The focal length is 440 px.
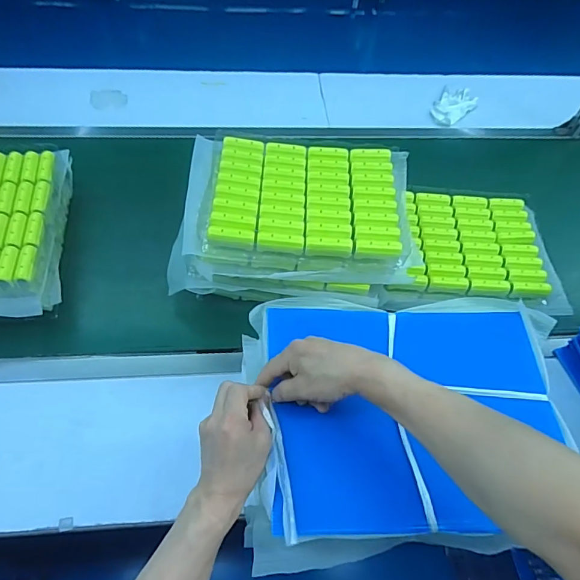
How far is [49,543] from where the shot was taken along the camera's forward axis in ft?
3.578

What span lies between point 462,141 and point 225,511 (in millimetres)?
1000

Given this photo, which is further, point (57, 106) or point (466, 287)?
point (57, 106)

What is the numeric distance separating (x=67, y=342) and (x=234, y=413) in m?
0.553

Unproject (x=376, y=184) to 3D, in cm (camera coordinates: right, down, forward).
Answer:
(15.4, -18.5, 81.4)

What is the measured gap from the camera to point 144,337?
2.848ft

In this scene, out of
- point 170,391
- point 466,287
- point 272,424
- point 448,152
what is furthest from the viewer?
point 448,152

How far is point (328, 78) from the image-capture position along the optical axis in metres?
1.377

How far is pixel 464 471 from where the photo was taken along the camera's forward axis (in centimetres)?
34.5

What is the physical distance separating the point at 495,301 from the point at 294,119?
0.849m

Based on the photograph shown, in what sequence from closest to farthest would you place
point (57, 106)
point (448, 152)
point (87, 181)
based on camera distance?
point (87, 181)
point (448, 152)
point (57, 106)

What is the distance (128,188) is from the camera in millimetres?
1022

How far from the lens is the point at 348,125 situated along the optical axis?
1.233 m

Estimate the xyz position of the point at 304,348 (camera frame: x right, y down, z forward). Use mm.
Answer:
(15, 62, 451)

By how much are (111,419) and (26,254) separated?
0.329 meters

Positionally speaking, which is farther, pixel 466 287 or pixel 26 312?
pixel 466 287

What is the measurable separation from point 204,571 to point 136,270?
648 millimetres

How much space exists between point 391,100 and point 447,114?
0.160 metres

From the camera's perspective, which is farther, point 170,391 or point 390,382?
point 170,391

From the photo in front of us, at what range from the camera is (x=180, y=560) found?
1.243ft

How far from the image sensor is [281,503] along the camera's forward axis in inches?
16.40

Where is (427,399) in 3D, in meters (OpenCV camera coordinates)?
(0.123, 0.100, 0.389)

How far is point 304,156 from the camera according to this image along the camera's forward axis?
847 mm
